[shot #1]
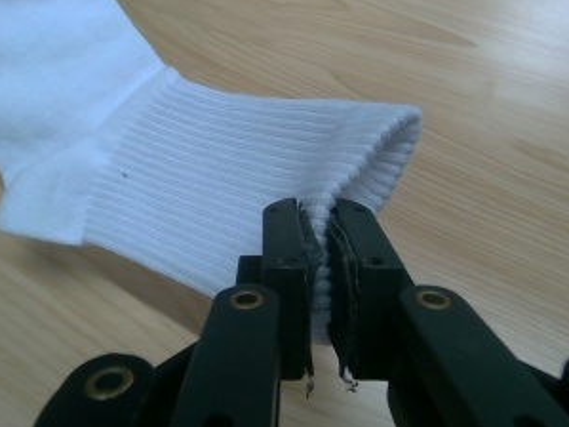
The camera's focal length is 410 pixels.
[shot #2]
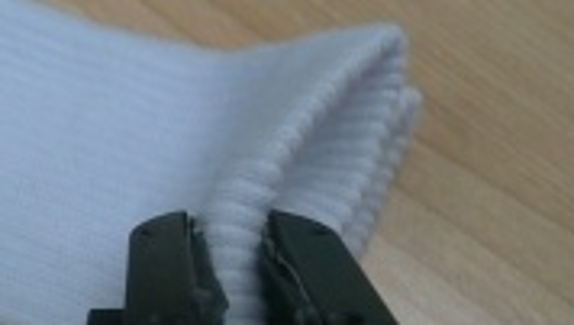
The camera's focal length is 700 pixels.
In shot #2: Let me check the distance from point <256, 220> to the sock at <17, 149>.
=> About 2.5 in.
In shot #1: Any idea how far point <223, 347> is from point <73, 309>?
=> Approximately 5.1 in.
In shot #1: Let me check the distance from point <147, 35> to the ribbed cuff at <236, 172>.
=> roughly 6.1 in
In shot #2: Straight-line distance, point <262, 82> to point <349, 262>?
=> I'd say 2.4 in.
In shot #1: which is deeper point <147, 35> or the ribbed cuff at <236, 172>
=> The farther one is point <147, 35>.
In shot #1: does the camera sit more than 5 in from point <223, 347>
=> Nope
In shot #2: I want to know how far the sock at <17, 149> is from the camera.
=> I'd say 5.6 in.
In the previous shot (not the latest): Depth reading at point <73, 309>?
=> About 6.5 in.
